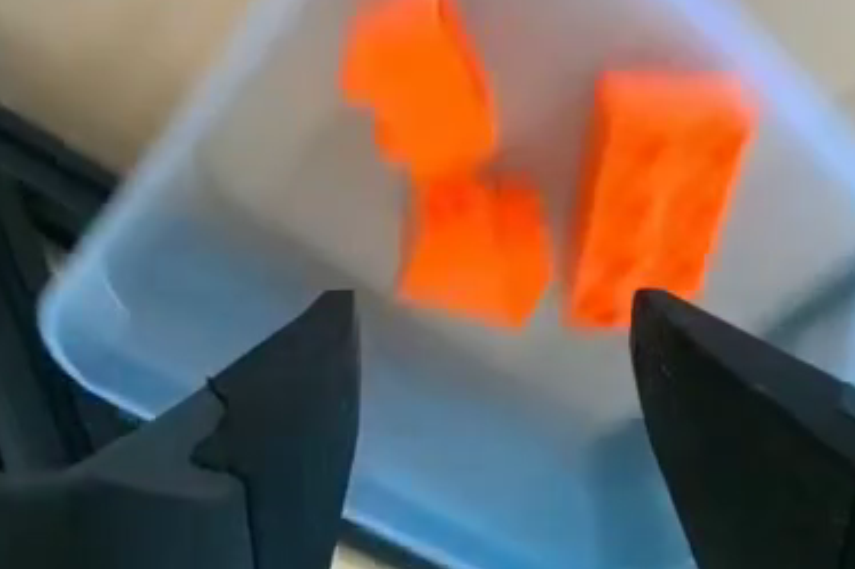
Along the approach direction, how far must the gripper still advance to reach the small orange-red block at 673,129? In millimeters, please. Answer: About 59 mm.
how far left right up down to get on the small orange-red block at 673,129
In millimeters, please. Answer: 45 mm to the right, then 14 mm up.
